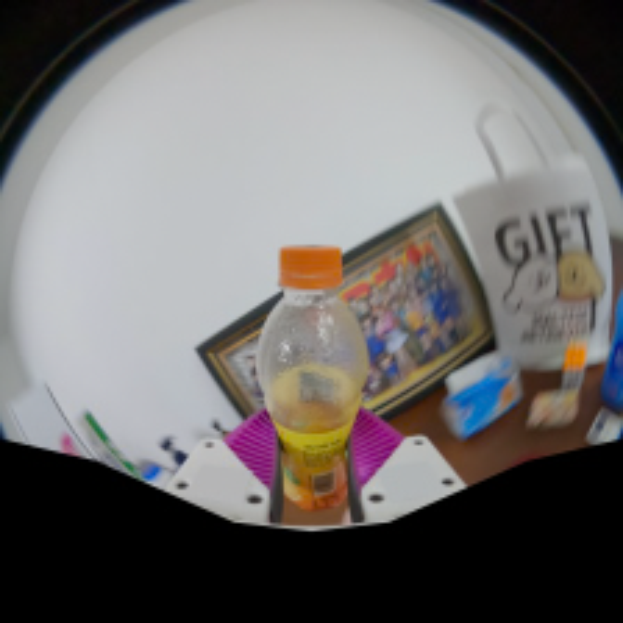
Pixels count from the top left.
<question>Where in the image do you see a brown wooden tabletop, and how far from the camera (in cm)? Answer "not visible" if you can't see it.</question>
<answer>x=468, y=454, 27.8 centimeters</answer>
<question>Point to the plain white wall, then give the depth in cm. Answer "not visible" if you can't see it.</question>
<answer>x=223, y=168, 46.2 centimeters</answer>
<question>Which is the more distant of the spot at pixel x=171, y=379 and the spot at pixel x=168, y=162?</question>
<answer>spot at pixel x=171, y=379</answer>
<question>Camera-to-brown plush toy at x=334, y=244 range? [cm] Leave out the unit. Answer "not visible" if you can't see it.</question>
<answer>not visible</answer>
